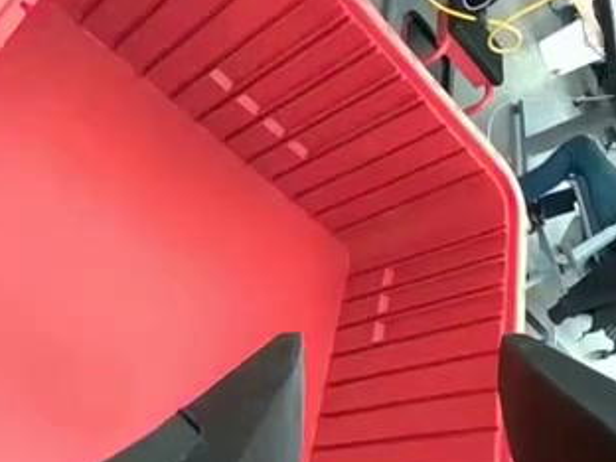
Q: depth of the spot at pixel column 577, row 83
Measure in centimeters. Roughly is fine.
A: 396 centimetres.
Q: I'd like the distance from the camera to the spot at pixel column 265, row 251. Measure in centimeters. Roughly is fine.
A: 61 centimetres.
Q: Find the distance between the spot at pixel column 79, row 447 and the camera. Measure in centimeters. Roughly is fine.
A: 42 centimetres.
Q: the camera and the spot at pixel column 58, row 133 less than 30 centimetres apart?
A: No.
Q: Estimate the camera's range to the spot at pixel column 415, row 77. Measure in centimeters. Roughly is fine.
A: 52 centimetres.
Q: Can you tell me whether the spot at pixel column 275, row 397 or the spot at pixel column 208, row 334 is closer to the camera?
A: The spot at pixel column 275, row 397.
